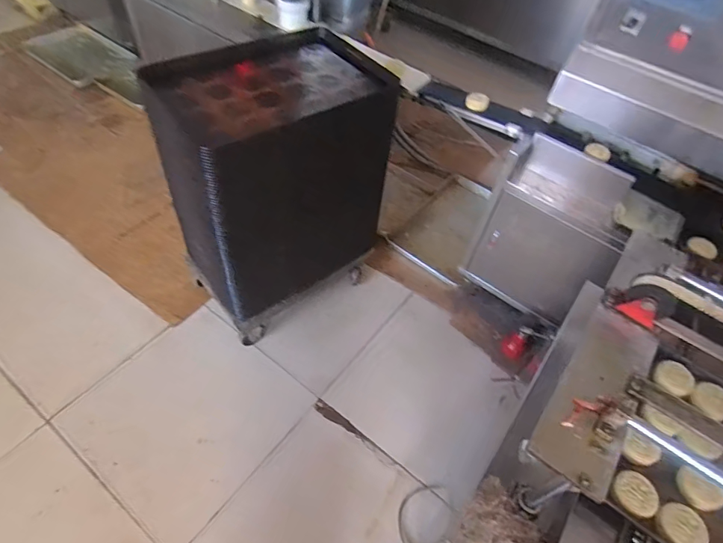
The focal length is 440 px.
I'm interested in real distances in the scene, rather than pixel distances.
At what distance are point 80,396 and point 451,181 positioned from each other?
180.7cm

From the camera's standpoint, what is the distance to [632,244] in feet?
2.956

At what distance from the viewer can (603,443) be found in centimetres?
62.4

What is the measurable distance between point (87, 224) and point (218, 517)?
1488mm

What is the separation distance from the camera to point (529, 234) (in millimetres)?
1479

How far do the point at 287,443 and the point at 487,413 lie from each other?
685mm

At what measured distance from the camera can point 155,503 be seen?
1289 millimetres

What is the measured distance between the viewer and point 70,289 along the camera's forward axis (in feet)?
5.607

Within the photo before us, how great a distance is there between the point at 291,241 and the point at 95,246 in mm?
1139

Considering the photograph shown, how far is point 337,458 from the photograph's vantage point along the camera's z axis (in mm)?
1438

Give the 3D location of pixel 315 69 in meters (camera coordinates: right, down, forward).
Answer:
(-0.131, -0.576, 1.263)

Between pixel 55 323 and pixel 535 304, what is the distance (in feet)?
5.861

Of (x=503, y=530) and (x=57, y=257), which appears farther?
(x=57, y=257)

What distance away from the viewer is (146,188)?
6.820 ft

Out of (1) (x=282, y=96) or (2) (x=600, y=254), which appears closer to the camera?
(1) (x=282, y=96)

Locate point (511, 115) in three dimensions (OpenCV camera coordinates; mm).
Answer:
(502, -522, 1486)

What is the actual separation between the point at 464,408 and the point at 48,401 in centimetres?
138.2

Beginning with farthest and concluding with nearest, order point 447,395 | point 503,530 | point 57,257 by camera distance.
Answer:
point 57,257
point 447,395
point 503,530

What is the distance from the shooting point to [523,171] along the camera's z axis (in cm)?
147.2

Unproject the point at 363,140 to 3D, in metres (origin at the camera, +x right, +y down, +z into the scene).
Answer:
(0.005, -0.382, 1.298)

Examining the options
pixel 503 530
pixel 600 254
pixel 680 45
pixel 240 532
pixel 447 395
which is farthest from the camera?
pixel 447 395

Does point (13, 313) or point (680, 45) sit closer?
point (680, 45)

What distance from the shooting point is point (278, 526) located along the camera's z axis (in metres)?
1.329
